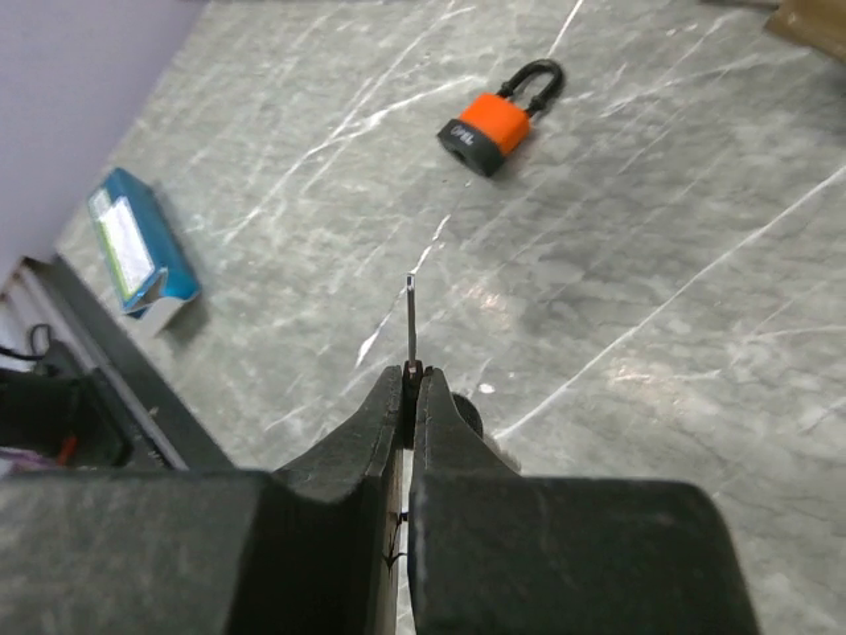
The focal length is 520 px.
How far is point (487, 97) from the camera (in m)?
0.319
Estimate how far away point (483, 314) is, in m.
0.291
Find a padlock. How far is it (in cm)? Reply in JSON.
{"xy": [485, 132], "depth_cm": 30.5}
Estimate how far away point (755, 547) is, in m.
0.197
